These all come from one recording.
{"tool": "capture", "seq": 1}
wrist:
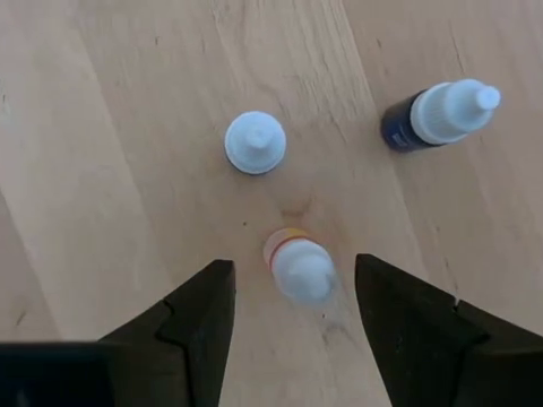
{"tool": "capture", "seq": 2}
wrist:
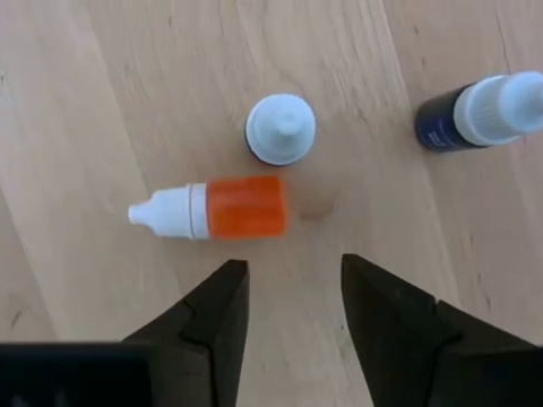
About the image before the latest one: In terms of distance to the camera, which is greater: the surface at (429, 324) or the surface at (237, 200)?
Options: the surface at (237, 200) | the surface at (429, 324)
the surface at (237, 200)

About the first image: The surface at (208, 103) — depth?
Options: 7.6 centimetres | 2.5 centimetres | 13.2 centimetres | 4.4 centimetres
13.2 centimetres

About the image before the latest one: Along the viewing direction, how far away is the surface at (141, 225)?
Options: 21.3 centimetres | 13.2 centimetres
13.2 centimetres

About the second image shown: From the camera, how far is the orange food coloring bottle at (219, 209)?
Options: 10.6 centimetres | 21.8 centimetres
10.6 centimetres

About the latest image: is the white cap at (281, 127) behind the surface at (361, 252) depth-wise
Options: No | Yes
No

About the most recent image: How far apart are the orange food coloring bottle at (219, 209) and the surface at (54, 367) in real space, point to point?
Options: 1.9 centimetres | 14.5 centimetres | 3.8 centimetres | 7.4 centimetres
7.4 centimetres

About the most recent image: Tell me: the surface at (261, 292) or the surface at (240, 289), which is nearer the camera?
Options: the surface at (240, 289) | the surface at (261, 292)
the surface at (240, 289)

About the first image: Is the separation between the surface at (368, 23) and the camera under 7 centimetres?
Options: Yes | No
No

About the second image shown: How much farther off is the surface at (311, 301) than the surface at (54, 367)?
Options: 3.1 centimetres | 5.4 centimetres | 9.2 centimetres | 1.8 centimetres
9.2 centimetres

